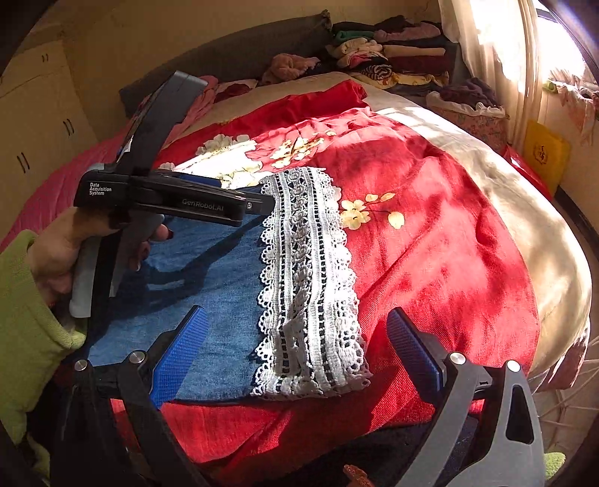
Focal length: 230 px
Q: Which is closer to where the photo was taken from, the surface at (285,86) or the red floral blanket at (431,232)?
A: red floral blanket at (431,232)
